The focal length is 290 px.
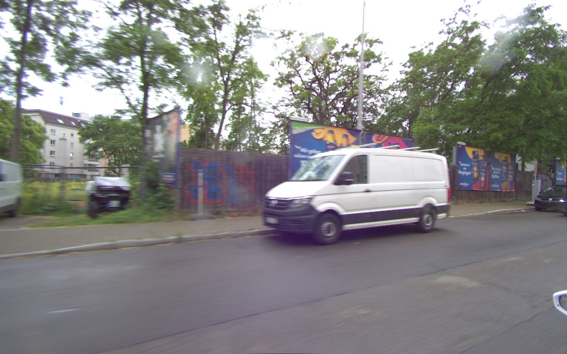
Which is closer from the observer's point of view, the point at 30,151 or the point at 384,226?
the point at 384,226

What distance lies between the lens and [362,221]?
7.27 m

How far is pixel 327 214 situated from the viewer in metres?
6.73

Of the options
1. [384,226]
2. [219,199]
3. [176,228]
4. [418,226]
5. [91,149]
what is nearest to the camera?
[176,228]

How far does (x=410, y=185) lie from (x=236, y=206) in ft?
19.1

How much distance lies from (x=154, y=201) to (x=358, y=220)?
652cm

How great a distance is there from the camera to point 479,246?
657 cm

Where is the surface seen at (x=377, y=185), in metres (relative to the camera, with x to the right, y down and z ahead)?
(2.38, 0.15, 7.52)

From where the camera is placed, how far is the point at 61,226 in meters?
7.76

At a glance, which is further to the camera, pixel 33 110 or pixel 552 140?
pixel 33 110

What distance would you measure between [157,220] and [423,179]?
317 inches

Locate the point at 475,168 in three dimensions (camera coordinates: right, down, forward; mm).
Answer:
(12104, -692, 18568)

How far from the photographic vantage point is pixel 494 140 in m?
18.2

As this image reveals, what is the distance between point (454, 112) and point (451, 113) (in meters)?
0.30

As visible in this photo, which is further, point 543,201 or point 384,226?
point 543,201

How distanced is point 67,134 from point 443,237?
305 feet

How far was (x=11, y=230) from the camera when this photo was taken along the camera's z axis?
706 centimetres

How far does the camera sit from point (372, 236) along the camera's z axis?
758cm

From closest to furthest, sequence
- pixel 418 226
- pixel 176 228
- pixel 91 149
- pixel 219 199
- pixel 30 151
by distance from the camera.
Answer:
pixel 176 228, pixel 418 226, pixel 219 199, pixel 30 151, pixel 91 149

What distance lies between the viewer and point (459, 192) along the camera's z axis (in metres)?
17.8

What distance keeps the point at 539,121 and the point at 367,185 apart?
17446 mm

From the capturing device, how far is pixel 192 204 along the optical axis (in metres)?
9.77

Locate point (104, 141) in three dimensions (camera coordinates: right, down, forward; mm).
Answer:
(-43001, -8501, 68905)
